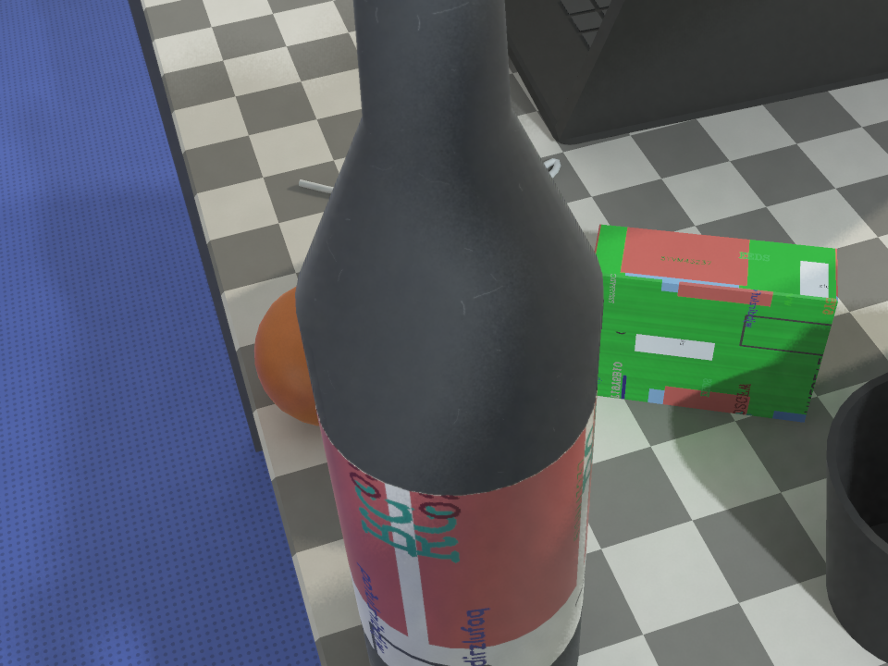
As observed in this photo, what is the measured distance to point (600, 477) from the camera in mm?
471

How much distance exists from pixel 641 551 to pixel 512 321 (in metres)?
0.217

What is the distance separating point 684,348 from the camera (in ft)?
1.530

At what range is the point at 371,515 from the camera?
308 millimetres

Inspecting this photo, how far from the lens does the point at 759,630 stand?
1.384ft

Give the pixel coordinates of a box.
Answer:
(713, 320)

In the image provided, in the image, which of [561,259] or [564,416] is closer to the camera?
[561,259]

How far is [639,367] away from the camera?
1.575 feet

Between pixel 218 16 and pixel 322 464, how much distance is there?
0.358m

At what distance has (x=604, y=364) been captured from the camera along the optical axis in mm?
484

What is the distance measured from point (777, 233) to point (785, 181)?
0.040 metres

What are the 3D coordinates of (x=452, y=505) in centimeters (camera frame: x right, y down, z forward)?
(0.2, 4.3, 29.1)

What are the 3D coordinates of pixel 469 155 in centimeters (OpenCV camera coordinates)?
(0.5, -3.6, 23.9)

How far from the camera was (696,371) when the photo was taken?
475 millimetres

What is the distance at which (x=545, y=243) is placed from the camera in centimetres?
25.8

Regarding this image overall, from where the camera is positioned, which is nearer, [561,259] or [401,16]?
[401,16]

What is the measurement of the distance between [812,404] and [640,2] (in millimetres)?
182

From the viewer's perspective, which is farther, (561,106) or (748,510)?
(561,106)
